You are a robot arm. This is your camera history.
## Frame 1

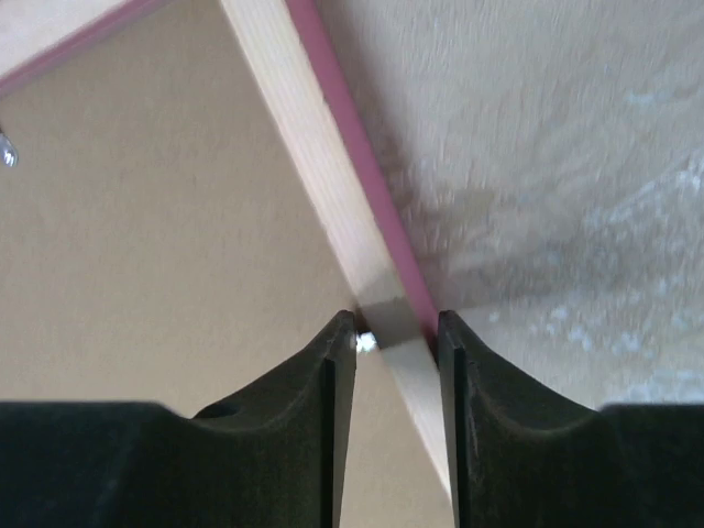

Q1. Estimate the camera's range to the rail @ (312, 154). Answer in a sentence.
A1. By my estimate, the rail @ (312, 154) is 132 mm from the camera.

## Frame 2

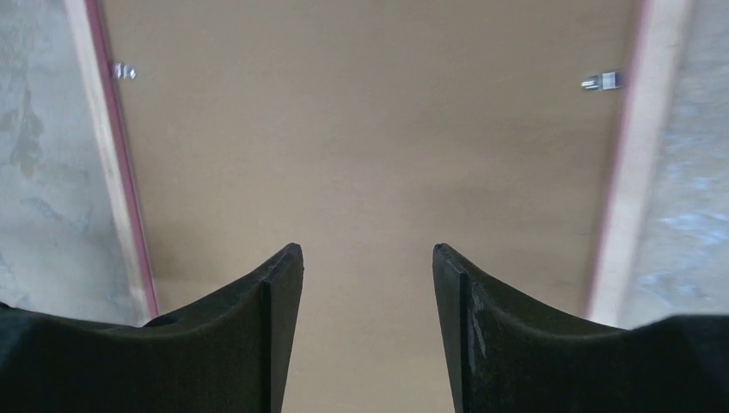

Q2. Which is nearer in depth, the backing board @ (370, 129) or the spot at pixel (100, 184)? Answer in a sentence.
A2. Looking at the backing board @ (370, 129) and the spot at pixel (100, 184), the camera sits closer to the backing board @ (370, 129).

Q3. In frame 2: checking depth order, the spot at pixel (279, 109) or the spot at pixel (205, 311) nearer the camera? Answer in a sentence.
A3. The spot at pixel (279, 109) and the spot at pixel (205, 311) differ in depth, and the closer of them is the spot at pixel (205, 311).

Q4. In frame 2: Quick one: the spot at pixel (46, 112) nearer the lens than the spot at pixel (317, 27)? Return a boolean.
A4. False

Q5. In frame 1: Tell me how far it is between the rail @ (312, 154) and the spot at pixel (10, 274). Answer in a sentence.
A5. Measured in 3D, the distance from the rail @ (312, 154) to the spot at pixel (10, 274) is 150 mm.

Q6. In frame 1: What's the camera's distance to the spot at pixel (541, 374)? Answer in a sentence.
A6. The camera sees the spot at pixel (541, 374) at a depth of 155 mm.

